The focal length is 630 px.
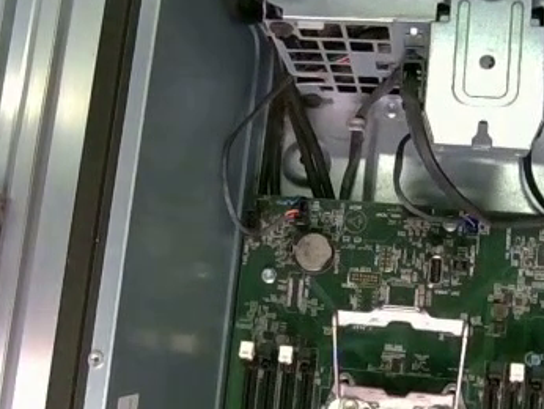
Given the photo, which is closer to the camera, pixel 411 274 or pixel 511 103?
pixel 511 103

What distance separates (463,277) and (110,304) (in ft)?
0.622

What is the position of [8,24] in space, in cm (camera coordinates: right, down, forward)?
(-16.8, -11.5, 43.5)

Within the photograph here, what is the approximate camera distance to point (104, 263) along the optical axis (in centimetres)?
19.9

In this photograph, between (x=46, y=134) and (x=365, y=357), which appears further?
(x=46, y=134)

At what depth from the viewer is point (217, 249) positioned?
0.310 m

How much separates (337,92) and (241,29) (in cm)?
6.4

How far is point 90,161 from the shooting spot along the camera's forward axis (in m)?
0.206

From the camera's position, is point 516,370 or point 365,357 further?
point 365,357

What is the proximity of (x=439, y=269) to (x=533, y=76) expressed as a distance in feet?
0.363

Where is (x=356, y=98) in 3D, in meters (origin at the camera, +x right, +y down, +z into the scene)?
(0.049, -0.060, 0.359)

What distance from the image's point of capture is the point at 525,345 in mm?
300

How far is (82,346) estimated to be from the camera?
0.194 metres

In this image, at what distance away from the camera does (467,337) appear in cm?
30.7

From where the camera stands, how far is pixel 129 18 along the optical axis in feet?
0.701

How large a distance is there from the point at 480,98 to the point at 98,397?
180 millimetres

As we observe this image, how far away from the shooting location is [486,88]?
0.819ft

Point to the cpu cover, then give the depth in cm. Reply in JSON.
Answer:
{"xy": [398, 315], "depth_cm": 28.1}
